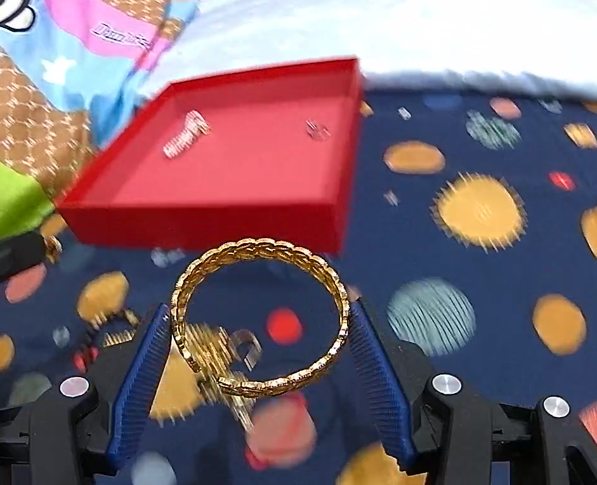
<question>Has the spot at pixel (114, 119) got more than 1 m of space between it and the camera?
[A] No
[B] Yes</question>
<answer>A</answer>
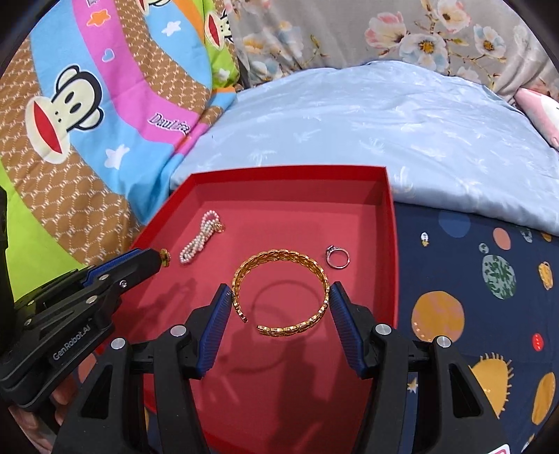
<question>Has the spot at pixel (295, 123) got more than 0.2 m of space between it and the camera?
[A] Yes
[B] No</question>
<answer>A</answer>
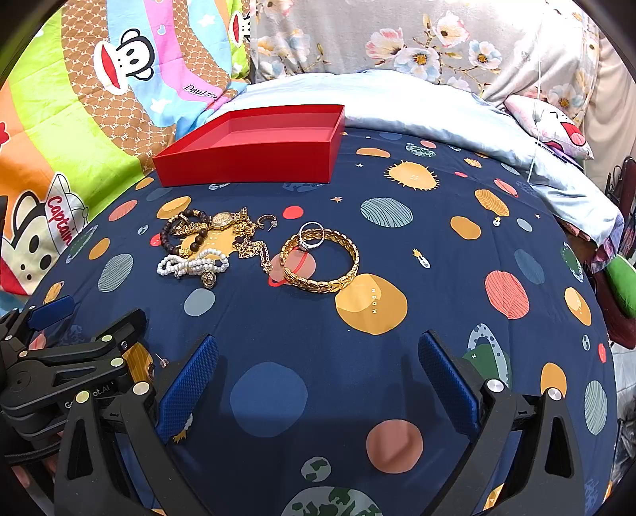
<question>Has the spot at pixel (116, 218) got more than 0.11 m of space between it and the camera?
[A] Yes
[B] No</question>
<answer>A</answer>
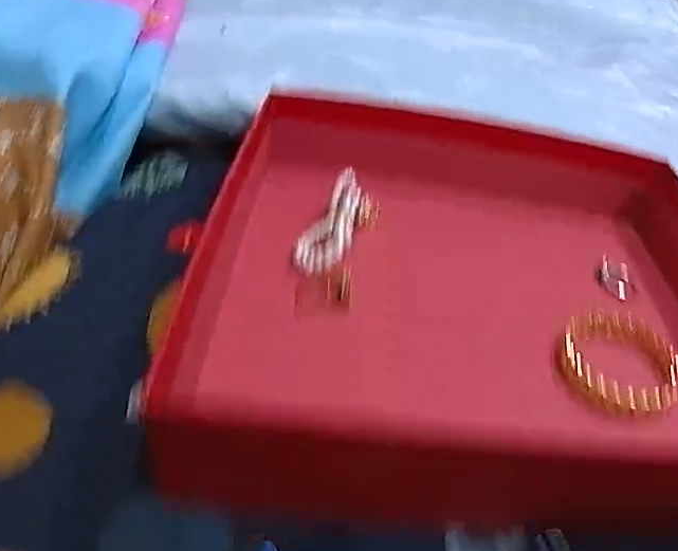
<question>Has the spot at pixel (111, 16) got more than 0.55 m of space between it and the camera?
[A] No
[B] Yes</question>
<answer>A</answer>
